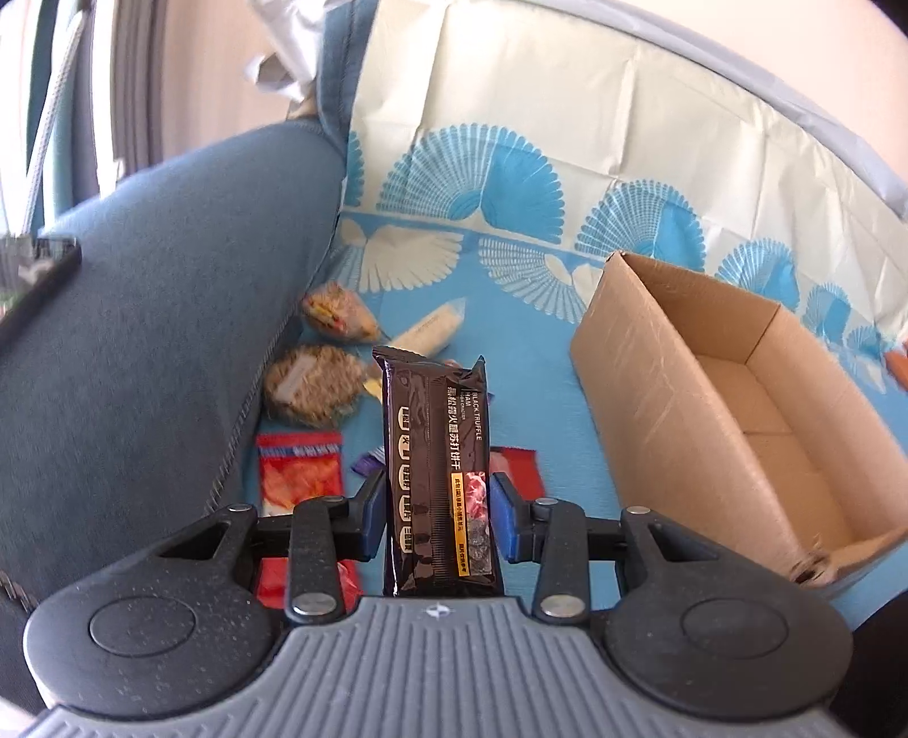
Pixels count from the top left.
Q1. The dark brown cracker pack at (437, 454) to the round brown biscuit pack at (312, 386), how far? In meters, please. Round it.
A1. 0.20 meters.

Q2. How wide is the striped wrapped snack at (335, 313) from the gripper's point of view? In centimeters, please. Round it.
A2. 7 centimeters.

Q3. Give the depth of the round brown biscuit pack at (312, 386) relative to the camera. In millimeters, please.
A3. 320 millimeters.

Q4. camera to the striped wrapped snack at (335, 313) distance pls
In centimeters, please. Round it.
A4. 36 centimeters.

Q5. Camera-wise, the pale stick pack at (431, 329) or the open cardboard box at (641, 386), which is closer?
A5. The open cardboard box.

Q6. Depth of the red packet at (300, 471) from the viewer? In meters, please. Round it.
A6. 0.28 meters.

